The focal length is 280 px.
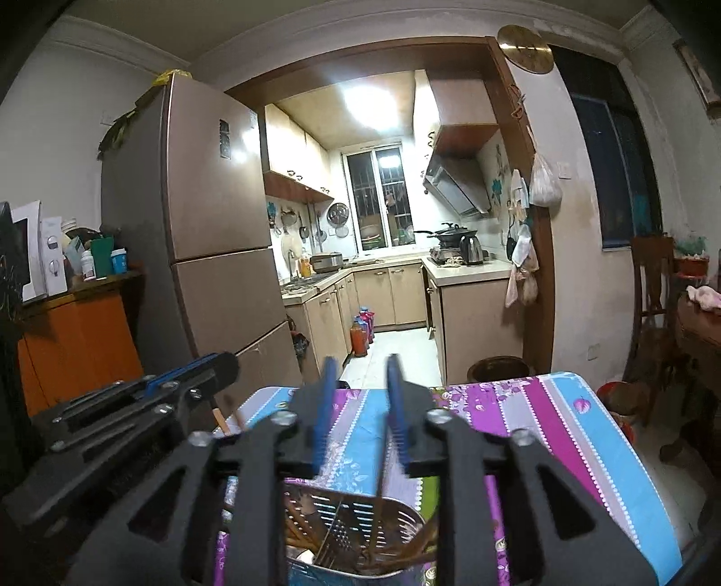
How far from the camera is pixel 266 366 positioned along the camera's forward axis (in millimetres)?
1060

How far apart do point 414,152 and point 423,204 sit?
2.270ft

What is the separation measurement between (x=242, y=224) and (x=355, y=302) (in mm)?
2031

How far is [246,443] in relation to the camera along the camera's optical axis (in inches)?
2.57

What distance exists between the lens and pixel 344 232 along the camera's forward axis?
3.404m

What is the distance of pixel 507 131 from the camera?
1.153 m

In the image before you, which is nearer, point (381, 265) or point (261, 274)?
point (261, 274)

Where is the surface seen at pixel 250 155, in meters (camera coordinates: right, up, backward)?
(-0.493, 0.635, -1.040)

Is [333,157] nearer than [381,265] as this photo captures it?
No

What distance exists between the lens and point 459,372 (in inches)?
63.26

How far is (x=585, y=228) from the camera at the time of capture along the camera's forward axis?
103.4 centimetres

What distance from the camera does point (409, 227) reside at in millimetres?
3381

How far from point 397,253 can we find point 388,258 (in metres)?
0.241

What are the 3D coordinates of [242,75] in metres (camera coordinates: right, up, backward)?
(-0.711, 1.321, -1.126)

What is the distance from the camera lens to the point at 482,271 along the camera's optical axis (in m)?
1.504

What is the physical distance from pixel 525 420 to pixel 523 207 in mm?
1118

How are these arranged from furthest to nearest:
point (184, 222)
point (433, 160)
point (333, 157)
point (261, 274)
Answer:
point (333, 157) > point (433, 160) > point (261, 274) > point (184, 222)
